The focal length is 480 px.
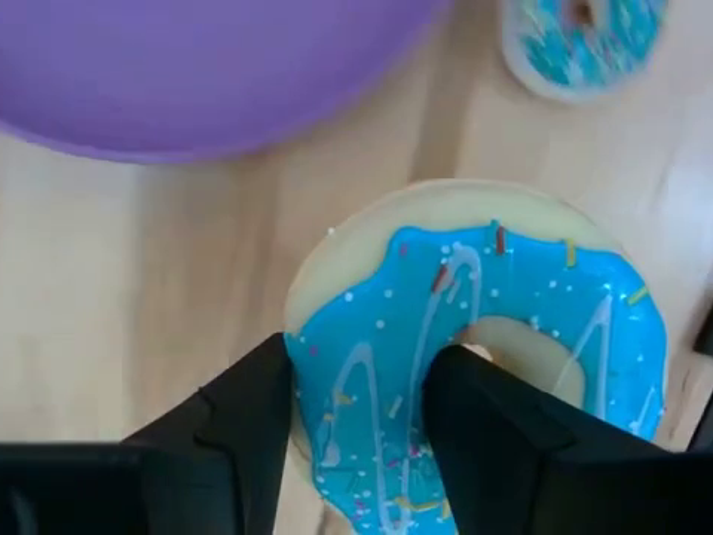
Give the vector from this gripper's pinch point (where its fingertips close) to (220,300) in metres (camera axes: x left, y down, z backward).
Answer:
(0.050, -0.008, -0.060)

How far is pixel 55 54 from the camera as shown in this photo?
135mm

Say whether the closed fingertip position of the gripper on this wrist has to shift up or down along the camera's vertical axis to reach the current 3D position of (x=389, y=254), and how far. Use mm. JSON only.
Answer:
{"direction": "up", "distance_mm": 23}

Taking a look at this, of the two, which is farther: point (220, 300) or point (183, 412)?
point (220, 300)

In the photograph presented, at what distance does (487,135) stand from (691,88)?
7.0 centimetres

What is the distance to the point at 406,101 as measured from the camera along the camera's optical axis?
16.1 cm

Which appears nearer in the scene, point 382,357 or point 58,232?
point 382,357

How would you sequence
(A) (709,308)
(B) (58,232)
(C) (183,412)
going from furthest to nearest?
1. (A) (709,308)
2. (B) (58,232)
3. (C) (183,412)

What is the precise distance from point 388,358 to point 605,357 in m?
0.039

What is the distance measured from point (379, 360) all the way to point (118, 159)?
0.095m

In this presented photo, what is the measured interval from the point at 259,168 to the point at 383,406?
100 mm

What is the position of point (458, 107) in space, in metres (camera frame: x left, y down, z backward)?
(-0.033, -0.053, -0.163)

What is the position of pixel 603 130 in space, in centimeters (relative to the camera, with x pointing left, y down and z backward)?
(-8.4, -4.7, -17.1)

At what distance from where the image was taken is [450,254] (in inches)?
3.25

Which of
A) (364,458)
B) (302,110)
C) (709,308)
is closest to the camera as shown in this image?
(364,458)

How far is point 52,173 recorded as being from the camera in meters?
0.152

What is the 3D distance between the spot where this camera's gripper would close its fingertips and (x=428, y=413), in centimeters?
2.1

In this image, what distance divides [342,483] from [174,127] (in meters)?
0.105

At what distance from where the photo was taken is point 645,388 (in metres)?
0.092

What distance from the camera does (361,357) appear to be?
85 mm

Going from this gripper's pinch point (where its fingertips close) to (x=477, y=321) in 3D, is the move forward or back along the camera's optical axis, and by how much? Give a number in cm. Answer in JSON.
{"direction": "back", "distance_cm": 2.3}

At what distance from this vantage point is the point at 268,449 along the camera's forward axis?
0.251 ft

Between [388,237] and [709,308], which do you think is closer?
[388,237]

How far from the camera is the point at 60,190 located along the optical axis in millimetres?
154

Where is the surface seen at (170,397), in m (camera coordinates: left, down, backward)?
(0.071, 0.050, -0.177)

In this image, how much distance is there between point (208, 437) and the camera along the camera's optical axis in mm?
59

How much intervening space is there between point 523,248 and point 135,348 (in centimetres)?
14.4
